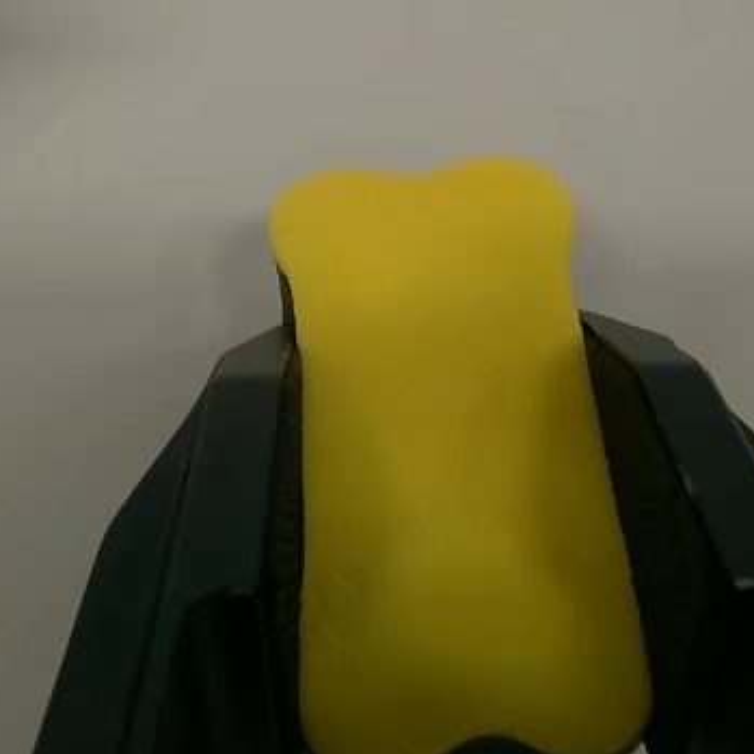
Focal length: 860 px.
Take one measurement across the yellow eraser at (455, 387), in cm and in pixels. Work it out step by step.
True span ≈ 6.0 cm
Endpoints: (442, 170), (478, 737)
Span in pixels = √((478 − 442)² + (737 − 170)²) = 568 px
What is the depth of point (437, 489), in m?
0.08
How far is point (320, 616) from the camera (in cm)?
7.6
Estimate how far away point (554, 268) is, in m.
0.10
